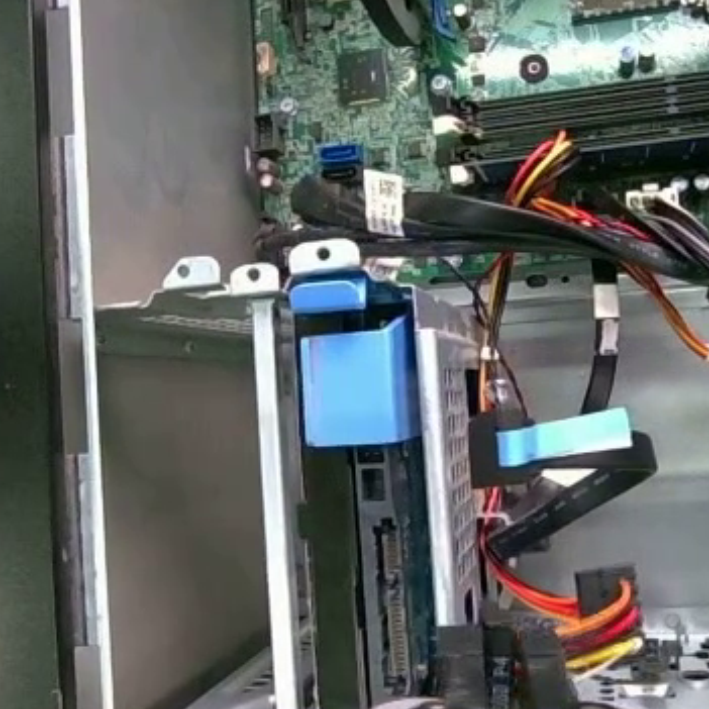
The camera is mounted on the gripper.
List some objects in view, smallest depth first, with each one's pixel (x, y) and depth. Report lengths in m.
- silver metal bracket: [320, 257]; 0.189 m
- silver metal bracket: [261, 279]; 0.191 m
- silver metal bracket: [190, 273]; 0.194 m

